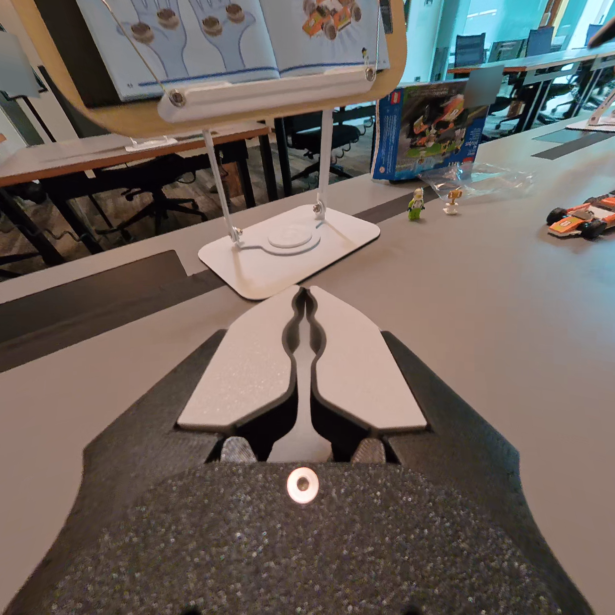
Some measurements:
How far away from the viewer does pixel (33, 462) sit? Roughly is fine. Use a full sentence.
Answer: The scene depth at pixel (33, 462) is 0.18 meters.
How far away from the viewer does pixel (212, 130) sit? Roughly is fine. Use a full sentence.
Answer: The scene depth at pixel (212, 130) is 1.40 meters.
How far away from the viewer does pixel (454, 167) sit? Roughly is fine. Use a full sentence.
Answer: The scene depth at pixel (454, 167) is 0.48 meters.
How far away from the viewer does pixel (48, 133) sit? Roughly is fine. Use a full sentence.
Answer: The scene depth at pixel (48, 133) is 1.77 meters.
